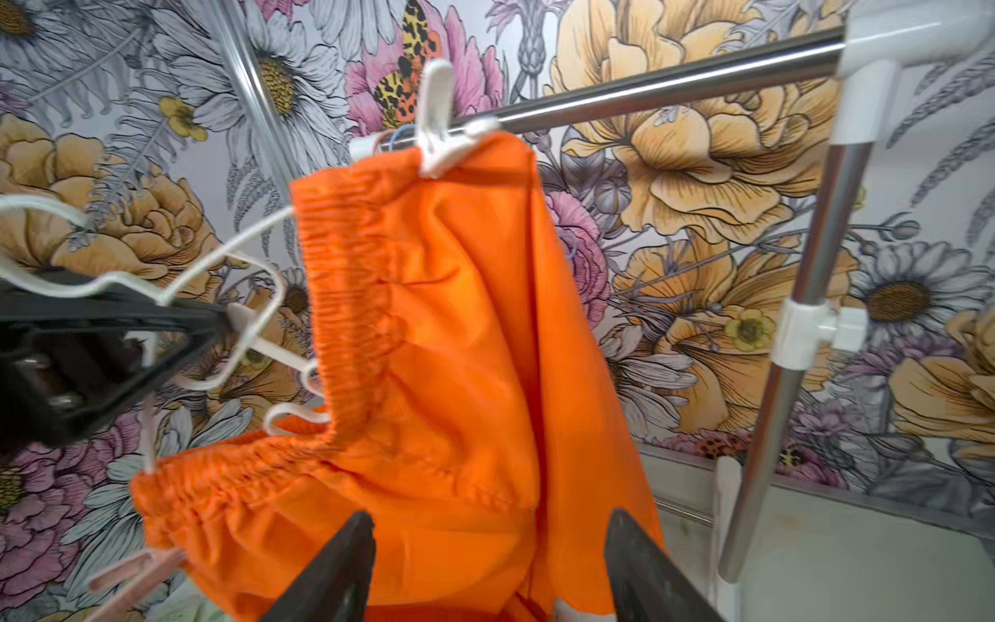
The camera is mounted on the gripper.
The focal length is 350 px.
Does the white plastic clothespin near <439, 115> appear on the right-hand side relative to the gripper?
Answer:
No.
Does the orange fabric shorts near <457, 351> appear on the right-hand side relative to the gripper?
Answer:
No.
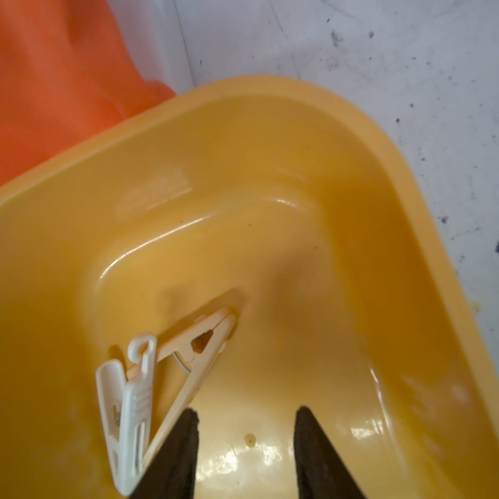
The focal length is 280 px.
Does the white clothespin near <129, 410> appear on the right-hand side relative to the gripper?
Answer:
No.
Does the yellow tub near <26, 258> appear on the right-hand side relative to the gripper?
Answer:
No.
